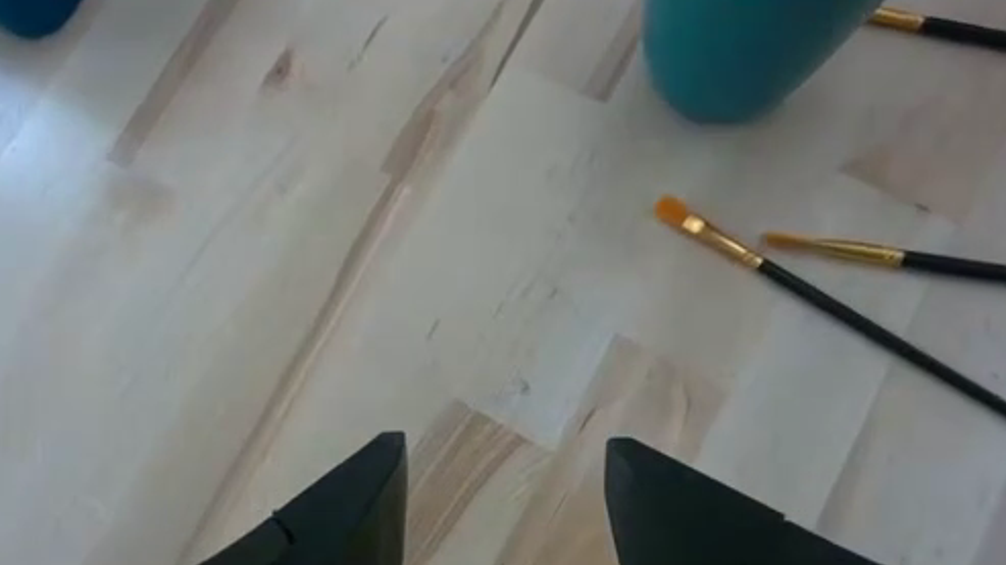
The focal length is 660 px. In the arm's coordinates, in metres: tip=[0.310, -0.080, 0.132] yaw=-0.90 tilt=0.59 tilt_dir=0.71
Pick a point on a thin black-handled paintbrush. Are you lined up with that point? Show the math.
Thin black-handled paintbrush: pixel (951, 31)
Going straight down, the gripper lands at: (486, 489)
Gap right in the picture ≈ 0.174 m
Gap up in the picture ≈ 0.167 m
Picture right, in the arm's axes = (cos(yaw), sin(yaw)) = (cos(-0.90), sin(-0.90)) = (0.622, -0.783)
Picture up, in the arm's axes = (-sin(yaw), cos(yaw)) = (0.783, 0.622)
Move = gap right × picture right + gap up × picture up = 0.174 × (0.622, -0.783) + 0.167 × (0.783, 0.622) = (0.239, -0.032) m
Goal = tip + move = (0.310, -0.080) + (0.239, -0.032) = (0.549, -0.112) m
Length of the move = √(0.239² + (-0.032)²) = 0.241 m
Lined up (within 0.02 m)? 0.241 ≥ 0.02, so no
